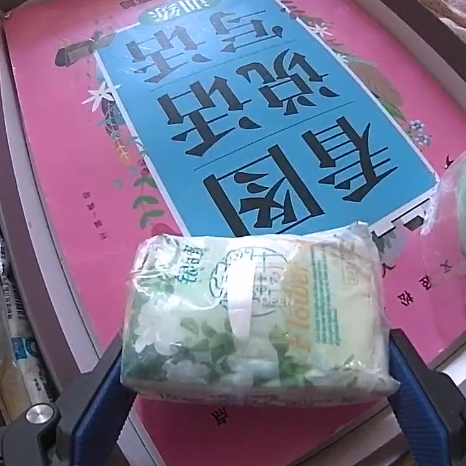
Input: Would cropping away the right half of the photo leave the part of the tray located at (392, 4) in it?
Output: no
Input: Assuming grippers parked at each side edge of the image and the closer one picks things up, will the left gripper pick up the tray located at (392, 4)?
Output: no
